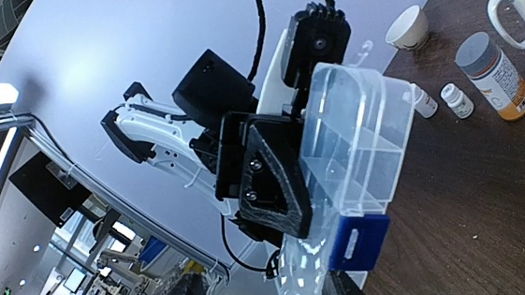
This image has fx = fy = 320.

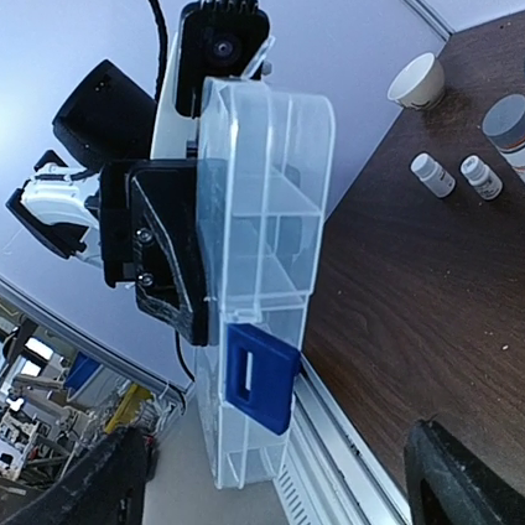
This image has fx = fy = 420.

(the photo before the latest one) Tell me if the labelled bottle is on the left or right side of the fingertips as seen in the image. right
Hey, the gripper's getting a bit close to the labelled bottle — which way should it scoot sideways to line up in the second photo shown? right
